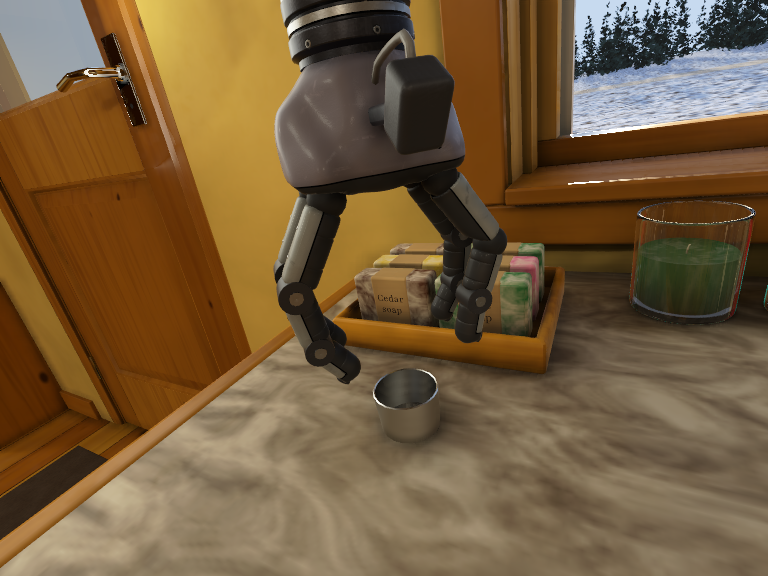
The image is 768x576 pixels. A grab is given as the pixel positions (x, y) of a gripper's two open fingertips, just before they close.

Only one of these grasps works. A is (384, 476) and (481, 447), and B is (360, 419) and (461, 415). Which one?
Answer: B

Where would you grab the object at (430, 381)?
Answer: [[363, 421], [456, 406]]

